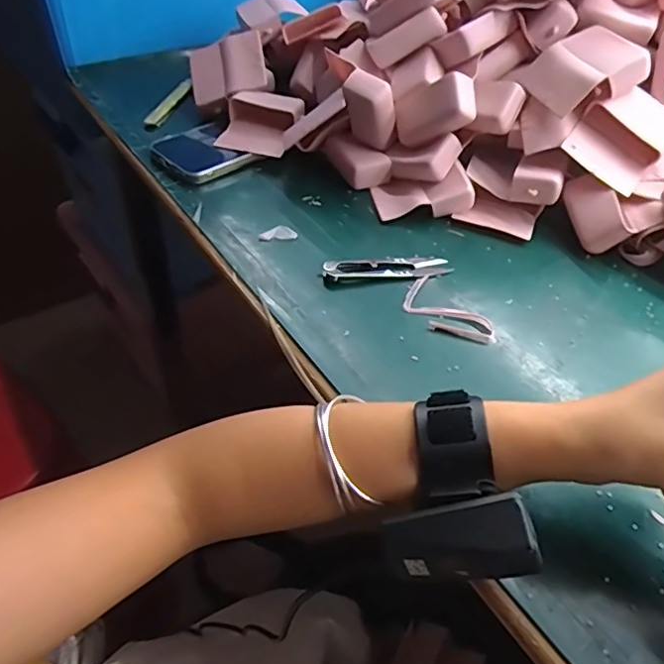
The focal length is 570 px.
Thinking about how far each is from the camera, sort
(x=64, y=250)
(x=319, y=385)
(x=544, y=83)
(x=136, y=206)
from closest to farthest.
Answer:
(x=319, y=385) < (x=544, y=83) < (x=136, y=206) < (x=64, y=250)

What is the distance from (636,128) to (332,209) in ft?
0.859

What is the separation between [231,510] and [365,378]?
0.416 feet

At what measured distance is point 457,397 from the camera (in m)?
0.297

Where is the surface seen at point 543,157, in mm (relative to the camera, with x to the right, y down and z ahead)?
(183, -152, 494)

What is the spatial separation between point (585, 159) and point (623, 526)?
303 mm

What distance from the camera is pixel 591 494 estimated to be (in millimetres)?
331

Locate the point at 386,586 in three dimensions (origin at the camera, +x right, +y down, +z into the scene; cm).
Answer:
(6.7, 31.3, 72.0)

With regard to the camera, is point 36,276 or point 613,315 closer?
point 613,315

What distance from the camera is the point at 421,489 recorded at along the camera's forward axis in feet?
0.940

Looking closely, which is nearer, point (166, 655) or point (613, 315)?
point (613, 315)

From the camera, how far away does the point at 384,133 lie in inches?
20.28

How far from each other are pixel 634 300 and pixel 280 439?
1.039 feet

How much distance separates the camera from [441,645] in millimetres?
701

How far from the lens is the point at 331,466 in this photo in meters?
0.301

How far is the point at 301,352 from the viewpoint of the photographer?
39.3cm

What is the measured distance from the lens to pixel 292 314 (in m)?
0.414

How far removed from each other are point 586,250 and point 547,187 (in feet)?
0.203

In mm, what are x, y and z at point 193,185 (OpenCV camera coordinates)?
(-124, -131, 511)

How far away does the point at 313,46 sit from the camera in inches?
23.68

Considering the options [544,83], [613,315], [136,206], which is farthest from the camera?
[136,206]

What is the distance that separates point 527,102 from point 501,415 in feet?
1.095

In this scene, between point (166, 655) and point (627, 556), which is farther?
point (166, 655)
